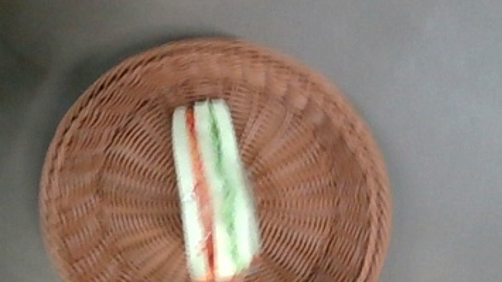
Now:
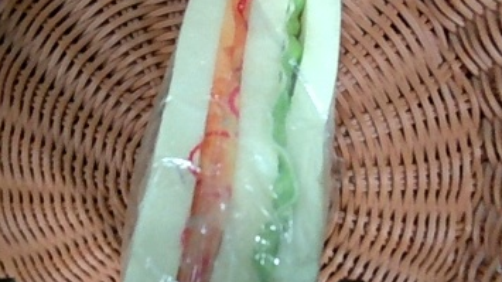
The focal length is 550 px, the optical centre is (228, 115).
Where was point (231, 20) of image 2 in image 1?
[190, 139]
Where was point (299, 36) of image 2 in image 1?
[216, 134]
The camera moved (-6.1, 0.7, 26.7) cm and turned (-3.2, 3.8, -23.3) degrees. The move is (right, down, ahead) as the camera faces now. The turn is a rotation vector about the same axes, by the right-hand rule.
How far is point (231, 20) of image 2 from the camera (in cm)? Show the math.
Same point in image 1: (190, 139)
Lens distortion: small
Without the rotation = (190, 139) rotated by (3.2, -3.8, 23.3) degrees = (154, 85)
Disparity in x = 154 - 231 = -77 px
Pixels from centre = 154 - 228 = -74 px
Depth = (focal length * move right - pixels from centre * move ahead) / disparity = (550 * (-6.1) - (-74) * 26.7) / (-77) = (-3355 - (-1975.8)) / (-77) = -1379.2 / (-77) = 17.9 cm
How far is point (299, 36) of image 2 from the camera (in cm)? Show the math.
Same point in image 1: (216, 134)
Lens distortion: small
Without the rotation = (216, 134) rotated by (3.2, -3.8, 23.3) degrees = (180, 90)
Disparity in x = 180 - 299 = -119 px
Pixels from centre = 180 - 228 = -48 px
Depth = (focal length * move right - pixels from centre * move ahead) / disparity = (550 * (-6.1) - (-48) * 26.7) / (-119) = (-3355 - (-1281.6)) / (-119) = -2073.4 / (-119) = 17.4 cm
